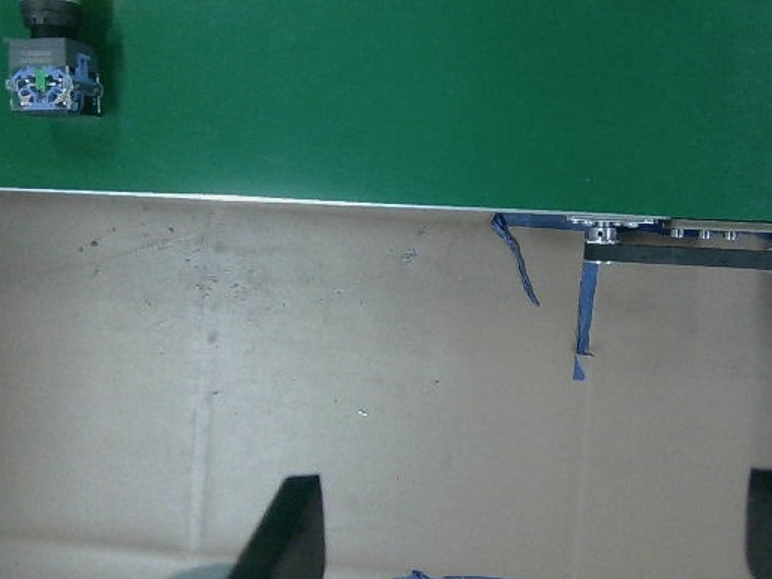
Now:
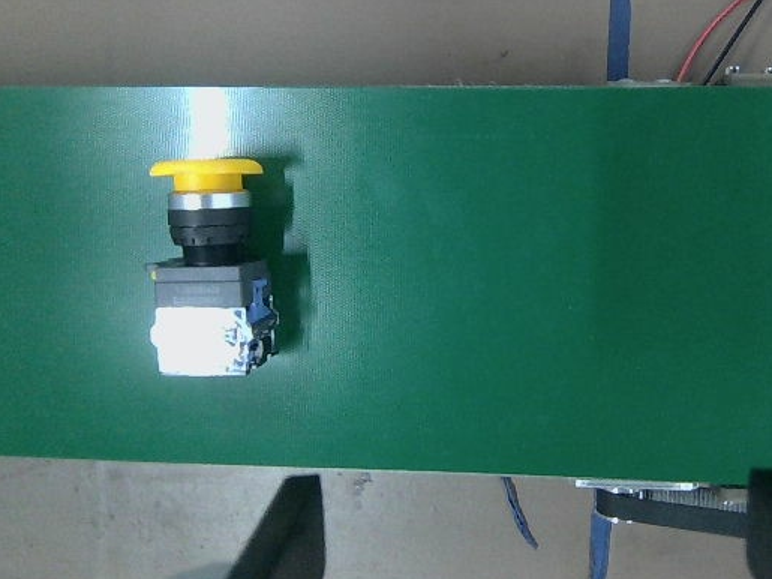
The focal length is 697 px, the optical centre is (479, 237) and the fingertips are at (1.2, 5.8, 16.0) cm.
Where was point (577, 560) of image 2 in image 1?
[569, 317]
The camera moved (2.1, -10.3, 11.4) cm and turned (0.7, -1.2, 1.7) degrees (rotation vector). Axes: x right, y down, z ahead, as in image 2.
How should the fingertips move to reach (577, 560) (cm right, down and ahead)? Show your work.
Match in image 1: (569, 317)
Lens distortion: small
Without the rotation = (569, 317) rotated by (-0.7, 1.2, -1.7) degrees = (586, 323)
Shift in y = 323 - 560 = -237 px
Pixels from centre = 323 - 237 = 86 px
Depth = (focal length · move down - pixels from centre · move ahead) / shift = (697 · (-10.3) - 86 · 11.4) / (-237) = (-7179.1 - 980.4) / (-237) = -8159.5 / (-237) = 34.4 cm
Right of the camera = (x - centre x) · depth / focal length = (577 - 479) · 34.4 / 697 = 4.8 cm
Down from the camera = (y - centre y) · depth / focal length = (560 - 237) · 34.4 / 697 = 15.9 cm
From the fingertips = (right, down, depth) - fingertips = (4.8, 15.9, 34.4) - (1.2, 5.8, 16.0) = (3.6, 10.1, 18.4) cm
Is that point where the fingertips would close? no
